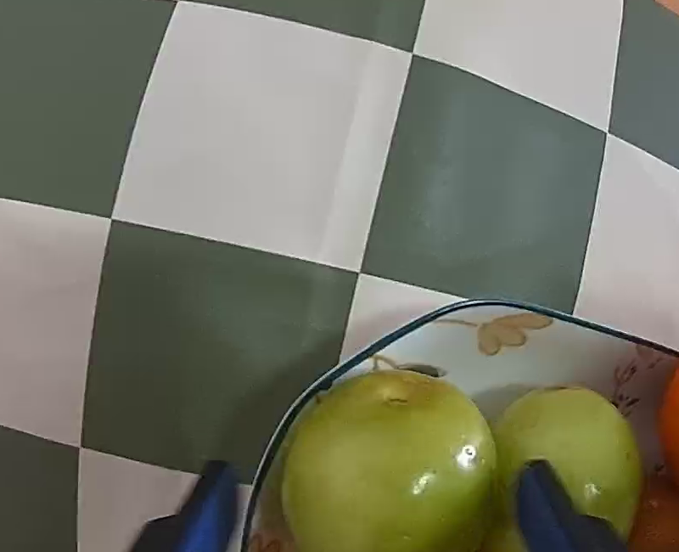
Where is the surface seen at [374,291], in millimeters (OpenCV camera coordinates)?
(11, 5, 162)

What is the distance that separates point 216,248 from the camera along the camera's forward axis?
0.506 feet

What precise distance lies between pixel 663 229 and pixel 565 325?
7.8 cm

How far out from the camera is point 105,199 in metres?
0.148

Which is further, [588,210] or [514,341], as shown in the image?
[588,210]

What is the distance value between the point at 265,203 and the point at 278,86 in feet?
0.123

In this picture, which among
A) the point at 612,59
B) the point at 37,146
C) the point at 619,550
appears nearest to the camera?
the point at 619,550

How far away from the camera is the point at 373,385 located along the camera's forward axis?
11.6 centimetres

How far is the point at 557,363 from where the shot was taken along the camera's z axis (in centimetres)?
15.3

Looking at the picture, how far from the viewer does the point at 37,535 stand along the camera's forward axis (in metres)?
0.147

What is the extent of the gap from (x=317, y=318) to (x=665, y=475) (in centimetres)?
12.8

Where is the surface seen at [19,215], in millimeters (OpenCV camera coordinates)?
(-102, -22, 144)

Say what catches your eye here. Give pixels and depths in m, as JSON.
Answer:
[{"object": "checkered table", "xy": [116, 137], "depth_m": 0.148}, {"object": "big green apple", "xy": [390, 489], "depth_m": 0.101}]

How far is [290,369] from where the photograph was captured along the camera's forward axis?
0.521ft

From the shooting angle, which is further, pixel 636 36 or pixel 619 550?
pixel 636 36

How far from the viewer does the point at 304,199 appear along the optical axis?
0.157m

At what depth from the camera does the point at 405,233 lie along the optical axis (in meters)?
0.162

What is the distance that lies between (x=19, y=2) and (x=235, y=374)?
15.3cm
